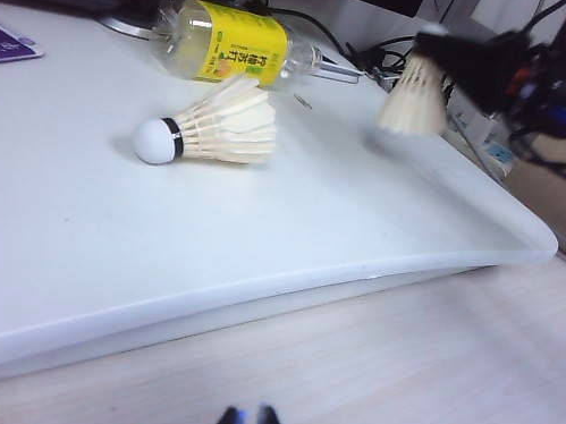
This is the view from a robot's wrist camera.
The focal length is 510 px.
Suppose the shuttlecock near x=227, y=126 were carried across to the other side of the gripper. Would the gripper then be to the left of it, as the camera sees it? Yes.
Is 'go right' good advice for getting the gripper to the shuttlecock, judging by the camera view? No.
